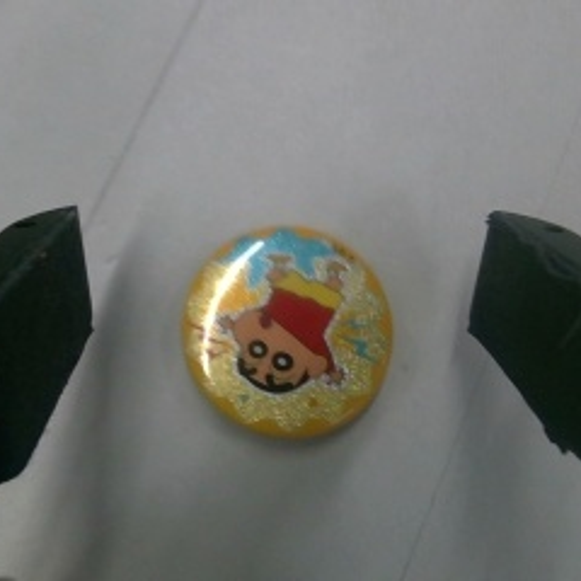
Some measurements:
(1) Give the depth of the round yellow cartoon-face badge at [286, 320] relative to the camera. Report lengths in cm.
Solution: Around 10.8 cm
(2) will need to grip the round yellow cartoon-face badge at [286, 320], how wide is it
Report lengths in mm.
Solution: Around 43 mm
